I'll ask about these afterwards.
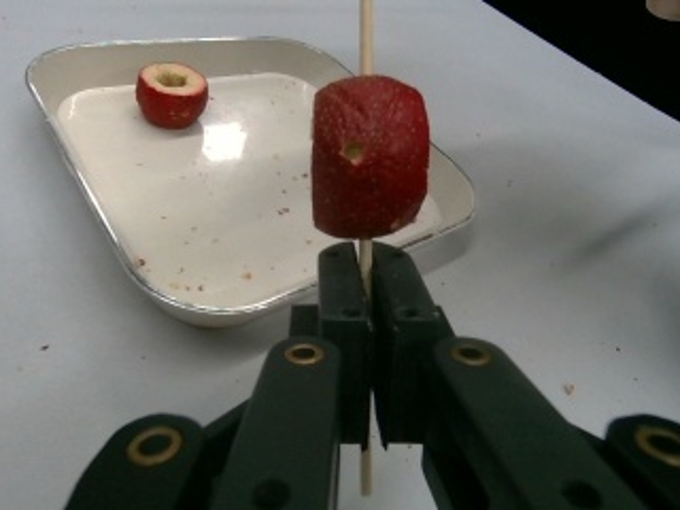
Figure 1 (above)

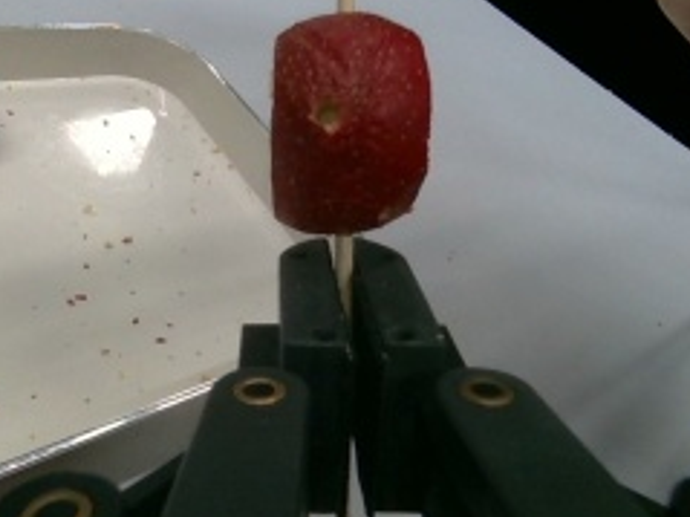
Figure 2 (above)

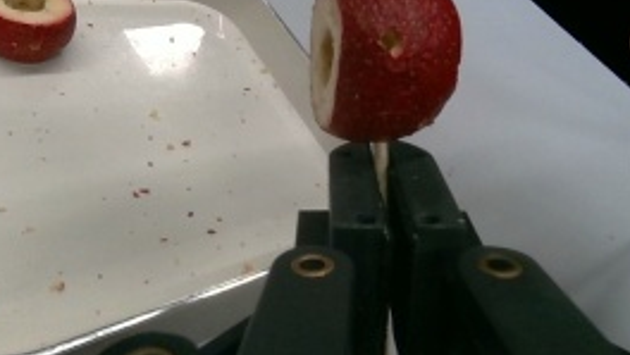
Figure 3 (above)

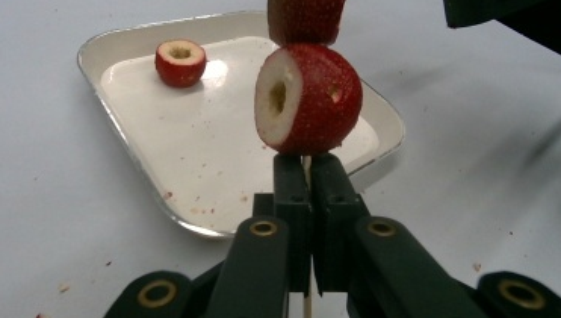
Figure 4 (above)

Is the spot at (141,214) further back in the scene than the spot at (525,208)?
No.

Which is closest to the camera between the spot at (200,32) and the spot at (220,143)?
The spot at (220,143).

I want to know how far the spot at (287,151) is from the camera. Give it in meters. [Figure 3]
About 0.196 metres.

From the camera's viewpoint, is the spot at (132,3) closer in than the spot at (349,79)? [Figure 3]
No.

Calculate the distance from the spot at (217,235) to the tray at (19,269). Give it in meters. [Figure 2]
About 0.061 metres.

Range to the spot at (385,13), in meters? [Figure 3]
About 0.071 metres.

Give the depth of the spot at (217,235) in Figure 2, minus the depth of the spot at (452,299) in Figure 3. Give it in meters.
0.125 metres.

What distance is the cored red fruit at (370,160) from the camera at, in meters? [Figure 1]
About 0.075 metres.

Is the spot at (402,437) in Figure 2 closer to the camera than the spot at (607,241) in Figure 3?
Yes.

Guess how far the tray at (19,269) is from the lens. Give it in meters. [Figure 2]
About 0.154 metres.

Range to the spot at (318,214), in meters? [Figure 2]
About 0.079 metres.

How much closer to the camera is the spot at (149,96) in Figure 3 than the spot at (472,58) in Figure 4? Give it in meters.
0.144 metres.

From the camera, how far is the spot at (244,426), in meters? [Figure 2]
About 0.062 metres.

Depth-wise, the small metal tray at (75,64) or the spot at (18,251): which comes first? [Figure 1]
The spot at (18,251).

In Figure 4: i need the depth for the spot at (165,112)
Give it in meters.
About 0.179 metres.

